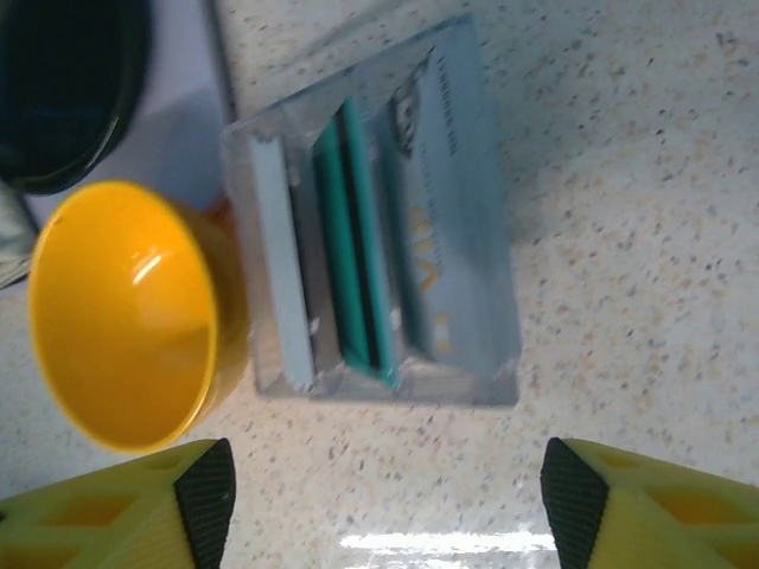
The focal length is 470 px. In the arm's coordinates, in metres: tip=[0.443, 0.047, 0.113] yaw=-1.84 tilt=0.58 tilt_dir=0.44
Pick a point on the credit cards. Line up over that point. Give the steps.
Credit cards: at (357, 296)
Where the gripper would land: (450, 401)
Gap right in the picture ≈ -0.032 m
Gap up in the picture ≈ 0.031 m
Picture right, in the arm's axes = (cos(yaw), sin(yaw)) = (cos(-1.84), sin(-1.84)) = (-0.266, -0.964)
Picture up, in the arm's axes = (-sin(yaw), cos(yaw)) = (0.964, -0.266)
Move = gap right · picture right + gap up · picture up = -0.032 · (-0.266, -0.964) + 0.031 · (0.964, -0.266) = (0.038, 0.023) m
Goal = tip + move = (0.443, 0.047) + (0.038, 0.023) = (0.481, 0.070) m
Length of the move = √(0.038² + 0.023²) = 0.044 m
Lined up before the move (within 0.02 m)? 0.044 ≥ 0.02, so no
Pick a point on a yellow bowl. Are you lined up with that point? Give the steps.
Yellow bowl: at (125, 313)
Where the gripper would land: (450, 401)
Gap right in the picture ≈ -0.170 m
Gap up in the picture ≈ 0.019 m
Picture right, in the arm's axes = (cos(yaw), sin(yaw)) = (cos(-1.84), sin(-1.84)) = (-0.266, -0.964)
Picture up, in the arm's axes = (-sin(yaw), cos(yaw)) = (0.964, -0.266)
Move = gap right · picture right + gap up · picture up = -0.170 · (-0.266, -0.964) + 0.019 · (0.964, -0.266) = (0.064, 0.159) m
Goal = tip + move = (0.443, 0.047) + (0.064, 0.159) = (0.507, 0.206) m
Length of the move = √(0.064² + 0.159²) = 0.171 m
Lined up (within 0.02 m)? 0.171 ≥ 0.02, so no
